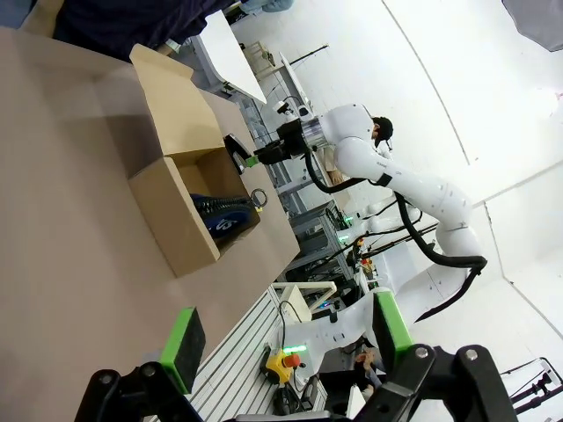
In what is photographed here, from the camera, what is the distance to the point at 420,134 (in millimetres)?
3908

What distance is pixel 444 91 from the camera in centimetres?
366.4

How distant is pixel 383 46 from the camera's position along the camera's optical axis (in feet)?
12.431

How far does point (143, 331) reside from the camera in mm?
393

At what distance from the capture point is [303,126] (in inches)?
31.51

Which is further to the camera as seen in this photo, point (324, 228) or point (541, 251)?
point (541, 251)

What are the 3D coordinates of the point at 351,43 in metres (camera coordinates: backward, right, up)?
(-3.911, 0.965, 2.389)

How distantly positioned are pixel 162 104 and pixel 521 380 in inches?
126.11

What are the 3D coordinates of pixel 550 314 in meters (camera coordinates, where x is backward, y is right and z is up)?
(-2.477, 2.945, -1.081)

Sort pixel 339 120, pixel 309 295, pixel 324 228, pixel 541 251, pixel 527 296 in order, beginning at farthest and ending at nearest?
1. pixel 541 251
2. pixel 527 296
3. pixel 324 228
4. pixel 309 295
5. pixel 339 120

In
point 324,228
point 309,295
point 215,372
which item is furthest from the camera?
point 324,228

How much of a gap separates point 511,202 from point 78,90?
187.50 inches

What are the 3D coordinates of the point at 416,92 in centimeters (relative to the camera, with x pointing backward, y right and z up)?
(-380.1, 180.5, 165.0)

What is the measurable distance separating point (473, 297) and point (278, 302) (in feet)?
12.982

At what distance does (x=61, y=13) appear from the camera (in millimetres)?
434

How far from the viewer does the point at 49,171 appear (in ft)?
1.099

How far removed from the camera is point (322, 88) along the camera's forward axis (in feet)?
13.720

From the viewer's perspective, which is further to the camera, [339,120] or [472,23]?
[472,23]

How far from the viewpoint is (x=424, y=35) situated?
3.561m

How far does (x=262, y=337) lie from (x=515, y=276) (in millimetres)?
4388

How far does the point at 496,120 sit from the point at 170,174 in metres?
4.470

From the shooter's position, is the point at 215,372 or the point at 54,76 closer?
the point at 54,76

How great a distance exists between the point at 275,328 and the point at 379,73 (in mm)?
3925
